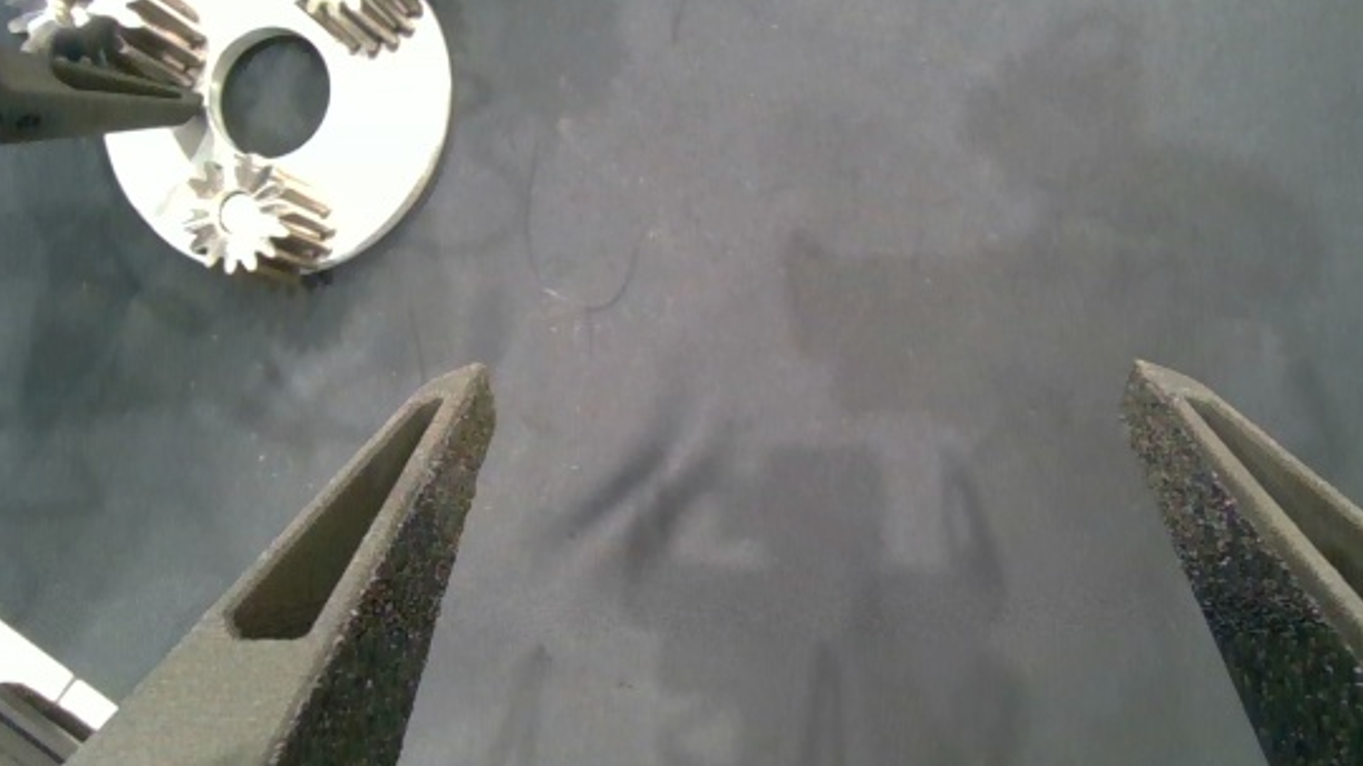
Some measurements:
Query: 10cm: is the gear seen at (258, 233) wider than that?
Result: no
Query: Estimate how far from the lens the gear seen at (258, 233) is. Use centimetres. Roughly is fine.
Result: 30cm
